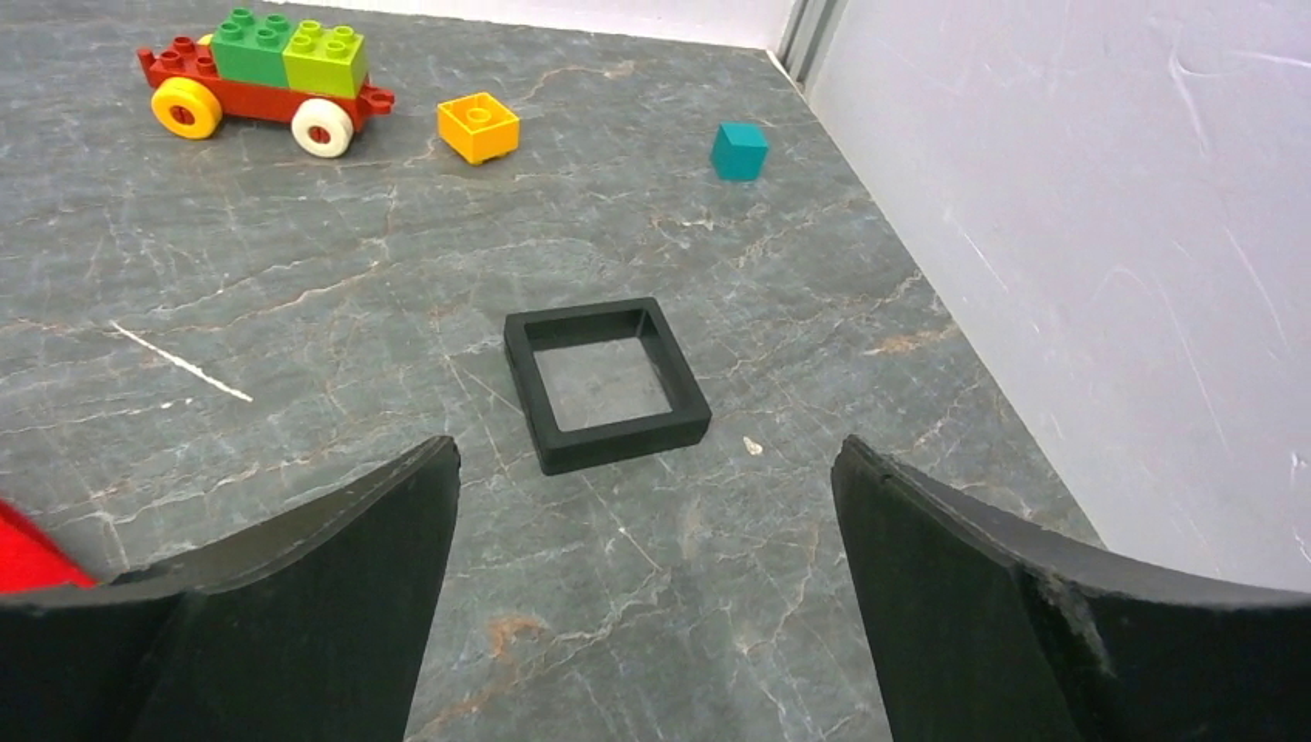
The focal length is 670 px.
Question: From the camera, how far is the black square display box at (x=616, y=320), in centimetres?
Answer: Maybe 29.9 cm.

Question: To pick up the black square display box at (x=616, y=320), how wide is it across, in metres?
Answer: 0.070 m, roughly.

